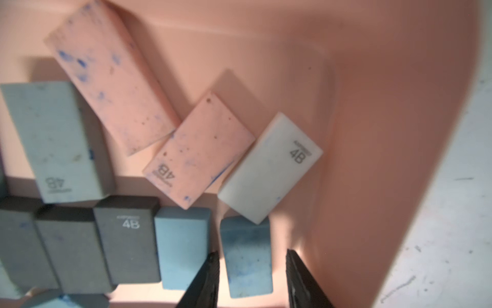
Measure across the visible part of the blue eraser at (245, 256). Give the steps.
True span ~ 2.4 cm
Endpoints: (224, 257), (271, 255)
Apparent span = sqrt((271 - 224)**2 + (257 - 255)**2) = 47 px
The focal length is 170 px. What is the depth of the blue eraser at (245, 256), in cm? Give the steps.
Depth = focal length * true span / apparent span = 170 * 2.4 / 47 = 8.7 cm
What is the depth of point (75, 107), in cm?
6.5
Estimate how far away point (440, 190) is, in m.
0.094
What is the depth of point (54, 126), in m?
0.067
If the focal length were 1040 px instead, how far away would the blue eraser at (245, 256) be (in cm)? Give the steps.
Depth = focal length * true span / apparent span = 1040 * 2.4 / 47 = 53.1 cm
